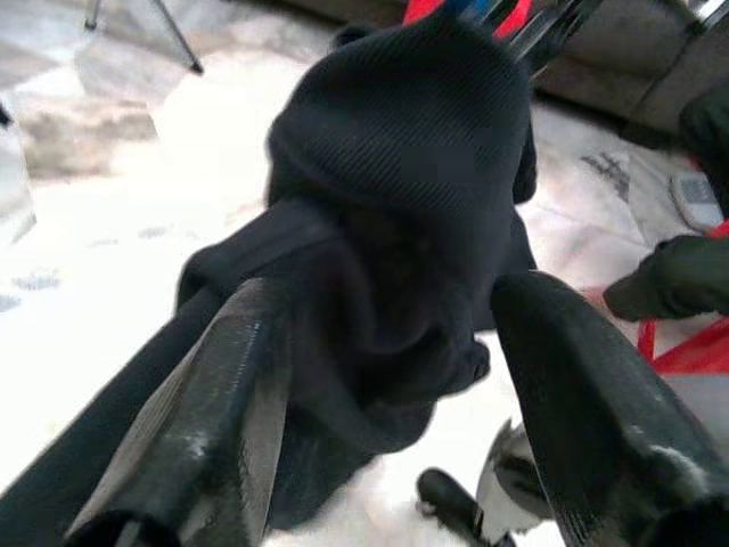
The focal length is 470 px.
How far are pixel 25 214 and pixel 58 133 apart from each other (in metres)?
0.263

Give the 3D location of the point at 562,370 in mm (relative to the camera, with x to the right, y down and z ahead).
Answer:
(29, 15, 70)

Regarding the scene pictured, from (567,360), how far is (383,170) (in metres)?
0.059

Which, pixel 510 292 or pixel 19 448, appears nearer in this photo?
pixel 510 292

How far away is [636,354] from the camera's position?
0.066 metres

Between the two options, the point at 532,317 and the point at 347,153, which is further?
the point at 347,153

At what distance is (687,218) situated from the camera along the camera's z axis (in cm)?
132.8

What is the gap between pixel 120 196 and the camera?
41.48 inches

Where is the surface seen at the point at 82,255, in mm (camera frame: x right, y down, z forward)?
(-606, -33, 958)

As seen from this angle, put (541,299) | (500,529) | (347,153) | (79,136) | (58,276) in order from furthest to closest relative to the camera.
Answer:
1. (79,136)
2. (58,276)
3. (500,529)
4. (347,153)
5. (541,299)

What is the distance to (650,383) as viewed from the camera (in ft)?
0.199

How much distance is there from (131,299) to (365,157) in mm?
952

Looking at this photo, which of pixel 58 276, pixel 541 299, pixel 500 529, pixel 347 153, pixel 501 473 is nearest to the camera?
pixel 541 299

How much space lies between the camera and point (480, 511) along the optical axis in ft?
2.299

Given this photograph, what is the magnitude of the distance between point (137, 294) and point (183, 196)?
27.2 cm

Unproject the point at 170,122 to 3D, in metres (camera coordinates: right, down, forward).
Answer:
(-0.532, -0.396, 1.214)

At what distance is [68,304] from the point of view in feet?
2.951

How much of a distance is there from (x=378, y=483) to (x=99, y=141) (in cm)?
103.9

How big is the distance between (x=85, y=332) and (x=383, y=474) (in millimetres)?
623

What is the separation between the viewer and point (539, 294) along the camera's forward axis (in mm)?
85

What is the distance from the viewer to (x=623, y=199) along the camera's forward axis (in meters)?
1.351

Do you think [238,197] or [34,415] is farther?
[238,197]

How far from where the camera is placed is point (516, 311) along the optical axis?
0.091 meters
